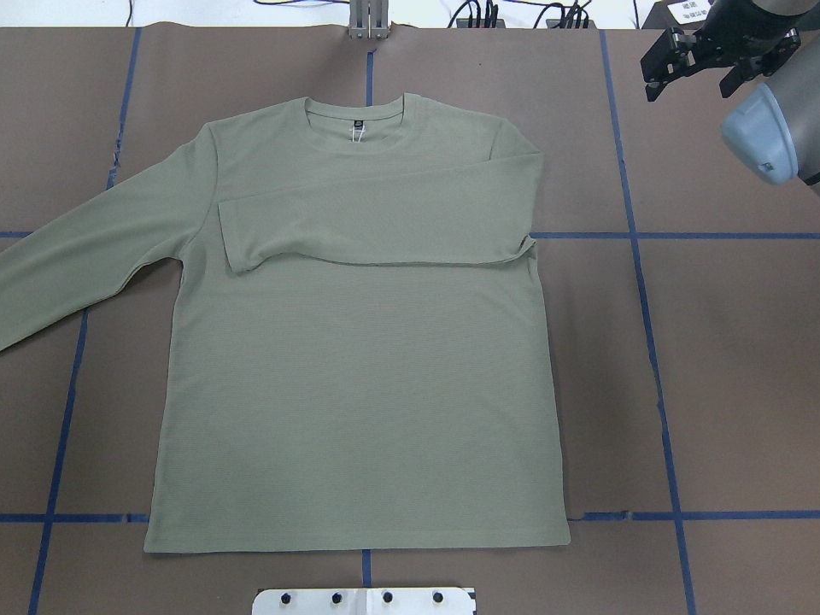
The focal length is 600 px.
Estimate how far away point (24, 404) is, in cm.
80.0
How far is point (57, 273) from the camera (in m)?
0.867
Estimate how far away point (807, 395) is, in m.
0.822
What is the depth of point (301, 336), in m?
0.839
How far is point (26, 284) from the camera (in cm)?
86.1
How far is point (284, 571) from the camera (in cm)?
73.3
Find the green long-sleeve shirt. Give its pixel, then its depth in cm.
(353, 342), 83.5 cm
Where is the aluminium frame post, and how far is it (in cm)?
(368, 19), 99.4 cm
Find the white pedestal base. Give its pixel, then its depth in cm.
(266, 601), 71.0 cm
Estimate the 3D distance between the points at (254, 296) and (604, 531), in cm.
56.3
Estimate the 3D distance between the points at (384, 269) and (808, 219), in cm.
65.0
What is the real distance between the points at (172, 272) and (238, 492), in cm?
33.0
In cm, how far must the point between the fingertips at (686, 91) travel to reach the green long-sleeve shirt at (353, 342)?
52.4
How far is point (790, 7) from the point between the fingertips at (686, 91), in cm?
18.4
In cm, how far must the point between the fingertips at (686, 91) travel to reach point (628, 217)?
22.6
